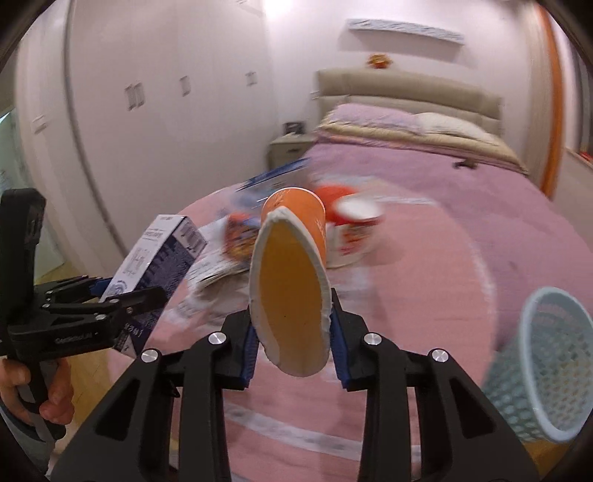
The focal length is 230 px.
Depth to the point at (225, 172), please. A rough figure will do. Roughly 162 cm.
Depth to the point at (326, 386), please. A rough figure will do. Roughly 17 cm.
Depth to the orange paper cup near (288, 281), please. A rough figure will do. Roughly 9 cm.
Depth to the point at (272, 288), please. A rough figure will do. Roughly 9 cm.
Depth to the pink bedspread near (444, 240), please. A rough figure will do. Roughly 29 cm.
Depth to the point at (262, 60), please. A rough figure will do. Roughly 170 cm.
